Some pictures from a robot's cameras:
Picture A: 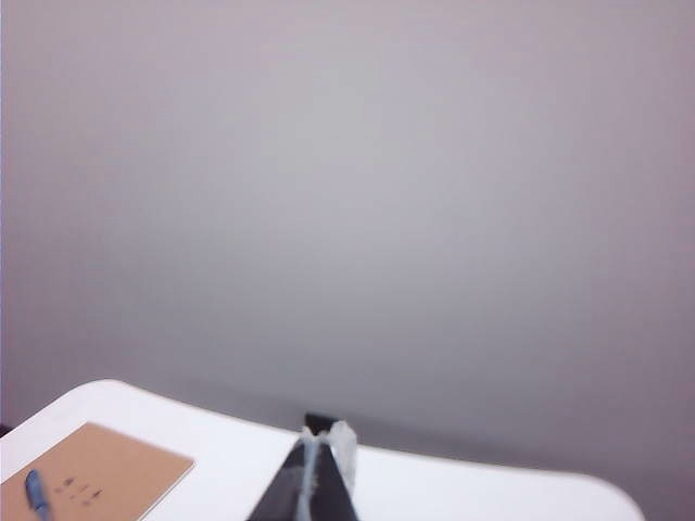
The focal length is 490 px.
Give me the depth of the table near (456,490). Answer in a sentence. In this image, the depth of the table near (456,490) is roughly 508 mm.
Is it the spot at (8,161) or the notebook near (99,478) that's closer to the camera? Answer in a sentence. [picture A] Comparing how far the spot at (8,161) and the notebook near (99,478) are from the camera, the nearer is the notebook near (99,478).
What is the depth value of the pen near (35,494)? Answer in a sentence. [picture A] The estimated depth of the pen near (35,494) from the camera is 516 mm.
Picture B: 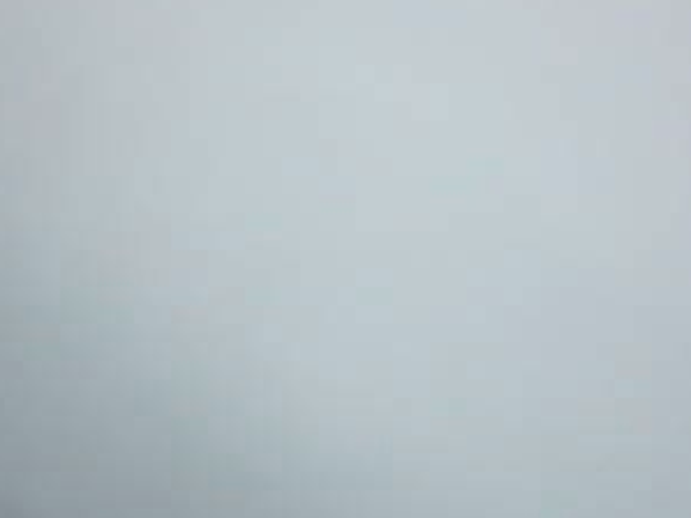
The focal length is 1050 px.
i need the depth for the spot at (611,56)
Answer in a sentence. Looking through the camera, the spot at (611,56) is about 604 mm away.
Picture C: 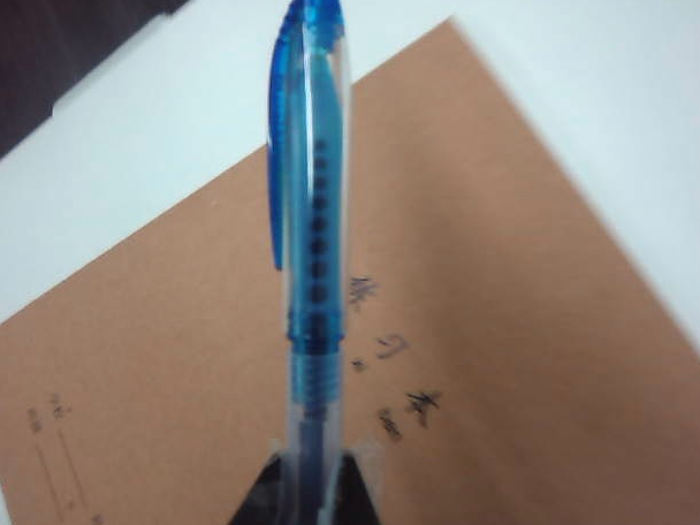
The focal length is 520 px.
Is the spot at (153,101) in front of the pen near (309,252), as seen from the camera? No.
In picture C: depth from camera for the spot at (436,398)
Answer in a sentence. In camera coordinates, the spot at (436,398) has a depth of 174 mm.
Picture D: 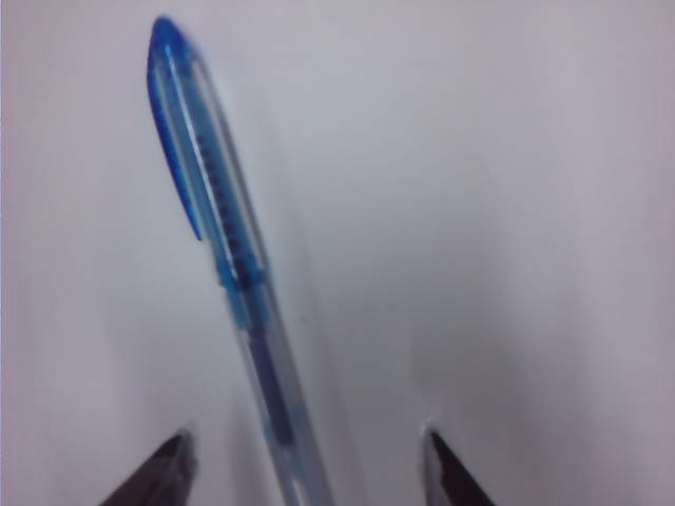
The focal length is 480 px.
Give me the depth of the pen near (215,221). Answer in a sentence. From the viewpoint of this photo, the pen near (215,221) is 128 mm away.
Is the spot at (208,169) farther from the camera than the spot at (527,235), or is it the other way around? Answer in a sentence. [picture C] From the camera's viewpoint, the farther of the spot at (208,169) and the spot at (527,235) is the spot at (208,169).
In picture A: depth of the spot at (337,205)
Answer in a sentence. The z-distance from the camera to the spot at (337,205) is 836 mm.
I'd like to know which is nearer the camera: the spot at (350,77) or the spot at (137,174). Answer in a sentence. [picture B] In the comparison between the spot at (350,77) and the spot at (137,174), the closer to the camera is the spot at (350,77).
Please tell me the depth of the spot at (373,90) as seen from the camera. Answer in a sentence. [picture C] As far as I can tell, the spot at (373,90) is 202 mm from the camera.
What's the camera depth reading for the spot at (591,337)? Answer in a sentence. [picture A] The camera is separated from the spot at (591,337) by 756 mm.
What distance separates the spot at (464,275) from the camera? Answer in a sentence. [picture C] The spot at (464,275) lies at roughly 179 mm from the camera.
